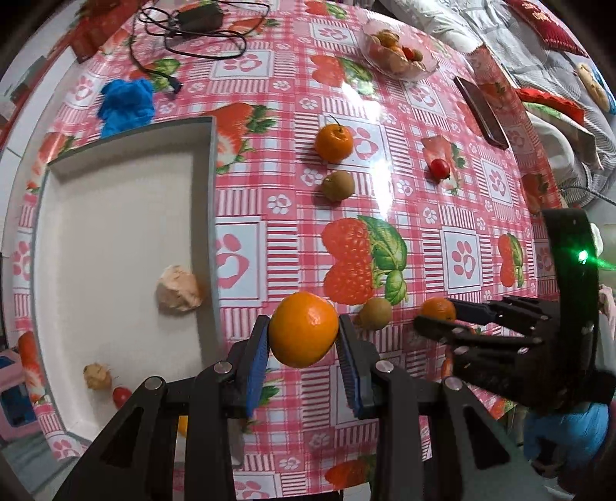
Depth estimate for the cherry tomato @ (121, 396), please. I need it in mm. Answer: Estimated at 131 millimetres.
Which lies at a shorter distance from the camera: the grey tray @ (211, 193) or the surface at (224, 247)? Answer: The grey tray @ (211, 193) is closer to the camera.
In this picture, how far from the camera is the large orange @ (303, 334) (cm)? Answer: Roughly 9.9 centimetres.
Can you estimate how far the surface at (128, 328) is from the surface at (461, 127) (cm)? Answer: Straight line: 47.9 centimetres.
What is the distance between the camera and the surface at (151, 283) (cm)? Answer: Somewhere near 16.5 centimetres.
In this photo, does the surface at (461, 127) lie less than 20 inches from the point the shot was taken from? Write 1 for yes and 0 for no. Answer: 1
